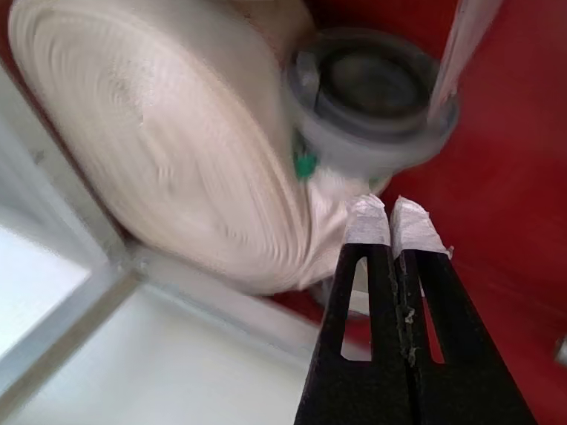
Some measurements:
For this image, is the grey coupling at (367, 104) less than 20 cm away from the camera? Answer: No
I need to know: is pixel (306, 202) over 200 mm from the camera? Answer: Yes
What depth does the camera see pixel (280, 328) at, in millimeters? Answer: 446 mm
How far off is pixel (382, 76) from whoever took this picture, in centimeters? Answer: 31.1 cm
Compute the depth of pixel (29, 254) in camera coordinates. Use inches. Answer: 23.7 in
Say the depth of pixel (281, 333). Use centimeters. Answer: 44.5 cm
